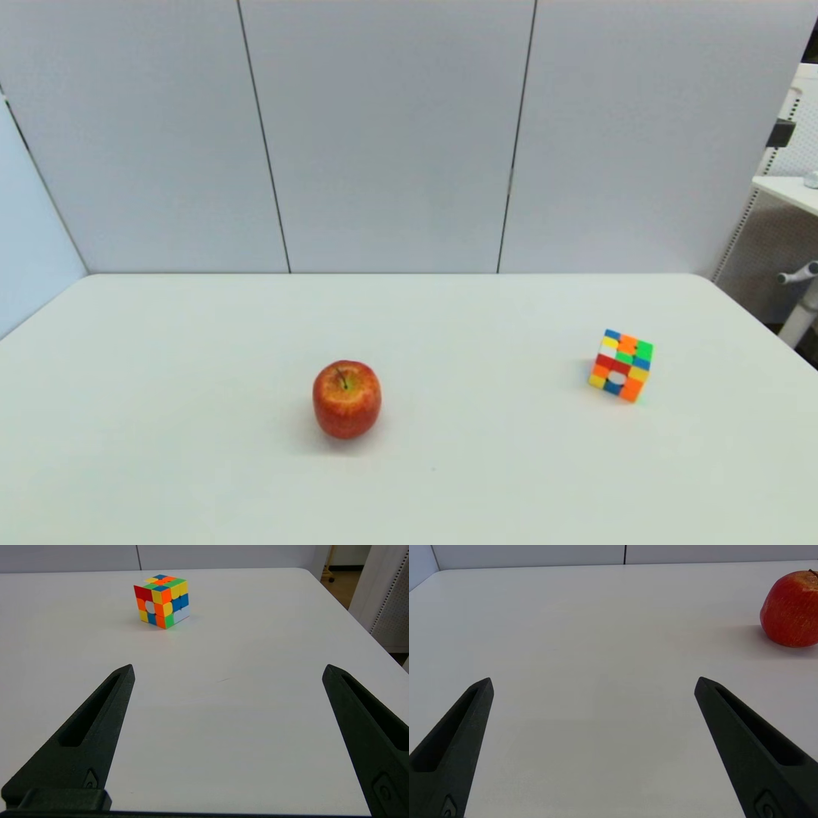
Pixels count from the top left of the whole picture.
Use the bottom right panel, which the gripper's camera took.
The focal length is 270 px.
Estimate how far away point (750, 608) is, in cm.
41.9
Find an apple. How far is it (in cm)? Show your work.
Position in the image: (801, 608)
Endpoints: (800, 570), (800, 647)
Size in the image = 647 - 570 = 77 px
Physical size ≈ 8.5 cm
Distance from the camera = focal length * physical size / size in the image = 270 * 8.5 / 77 = 29.8 cm
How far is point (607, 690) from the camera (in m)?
0.284
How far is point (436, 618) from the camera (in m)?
0.423
